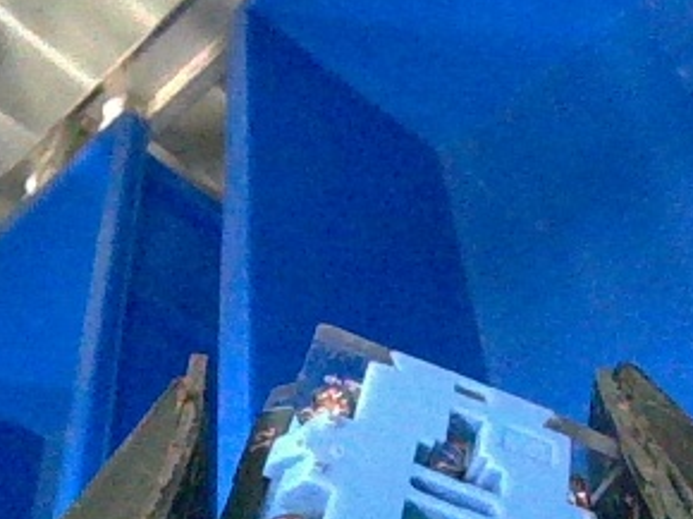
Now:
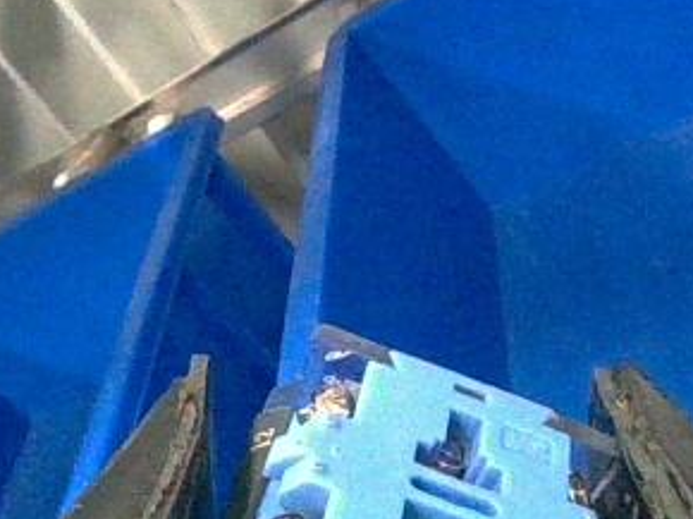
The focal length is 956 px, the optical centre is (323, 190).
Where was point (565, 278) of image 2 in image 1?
[517, 209]
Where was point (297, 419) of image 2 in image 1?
on the gripper
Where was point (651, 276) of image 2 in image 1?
[599, 193]
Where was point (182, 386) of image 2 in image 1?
on the gripper
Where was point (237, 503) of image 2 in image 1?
on the gripper
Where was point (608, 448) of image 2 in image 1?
on the gripper
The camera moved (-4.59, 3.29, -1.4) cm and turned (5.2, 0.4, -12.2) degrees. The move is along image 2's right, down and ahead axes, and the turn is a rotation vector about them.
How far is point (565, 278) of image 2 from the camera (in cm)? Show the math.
In image 1: (517, 209)
Lens distortion: small
Without the rotation = (517, 209) rotated by (-5.2, -0.4, 12.2) degrees = (494, 336)
Disparity in x = 494 - 565 = -71 px
Pixels from centre = 494 - 323 = 171 px
Depth = (focal length * move right - pixels from centre * move ahead) / disparity = (956 * (-4.59) - 171 * (-1.4)) / (-71) = (-4388.04 - (-239.4)) / (-71) = -4148.64 / (-71) = 58.4 cm
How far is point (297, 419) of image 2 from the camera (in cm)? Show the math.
In image 1: it moves with the camera, so can't triangulate
Estimated depth: about 8.8 cm
